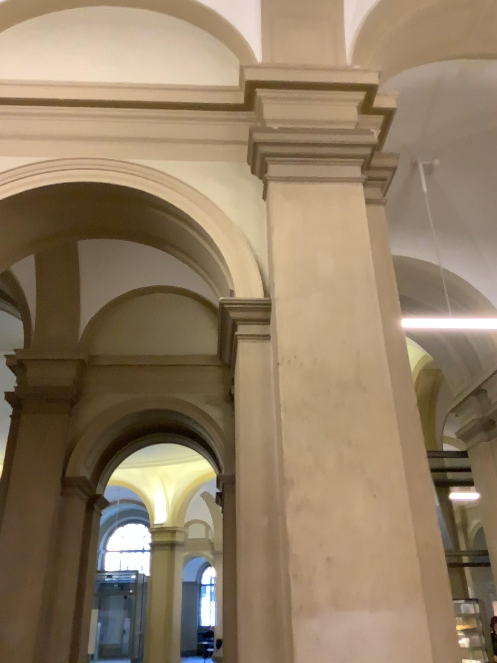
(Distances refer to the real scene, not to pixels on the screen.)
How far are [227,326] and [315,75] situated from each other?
1.66m

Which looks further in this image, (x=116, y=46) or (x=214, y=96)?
(x=116, y=46)

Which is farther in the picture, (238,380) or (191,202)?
(191,202)

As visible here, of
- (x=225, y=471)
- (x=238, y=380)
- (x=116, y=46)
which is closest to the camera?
(x=225, y=471)

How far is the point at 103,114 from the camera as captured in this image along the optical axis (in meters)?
3.49

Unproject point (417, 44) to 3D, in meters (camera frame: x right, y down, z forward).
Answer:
(1.31, -2.17, 4.20)

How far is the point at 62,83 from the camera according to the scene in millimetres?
3496

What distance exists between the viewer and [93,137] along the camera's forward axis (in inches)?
136

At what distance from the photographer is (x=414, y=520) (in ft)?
8.09

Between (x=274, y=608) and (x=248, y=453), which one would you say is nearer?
(x=274, y=608)

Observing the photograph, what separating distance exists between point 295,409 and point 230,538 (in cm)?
67

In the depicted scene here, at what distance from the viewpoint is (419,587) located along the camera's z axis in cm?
232

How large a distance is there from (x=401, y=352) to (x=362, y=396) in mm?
411

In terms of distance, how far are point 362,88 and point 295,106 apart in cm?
48

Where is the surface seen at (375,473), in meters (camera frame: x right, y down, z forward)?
(0.56, 0.65, 2.38)

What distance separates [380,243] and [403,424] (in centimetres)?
113

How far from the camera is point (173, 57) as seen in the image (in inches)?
153

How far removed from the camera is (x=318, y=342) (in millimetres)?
2648

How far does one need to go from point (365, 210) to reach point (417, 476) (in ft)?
5.04

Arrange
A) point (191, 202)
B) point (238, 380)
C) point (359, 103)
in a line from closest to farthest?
point (238, 380)
point (191, 202)
point (359, 103)

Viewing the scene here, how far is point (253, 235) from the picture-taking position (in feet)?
10.4

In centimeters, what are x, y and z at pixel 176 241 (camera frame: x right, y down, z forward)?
(-46, -54, 352)

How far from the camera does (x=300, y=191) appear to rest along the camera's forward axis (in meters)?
3.07
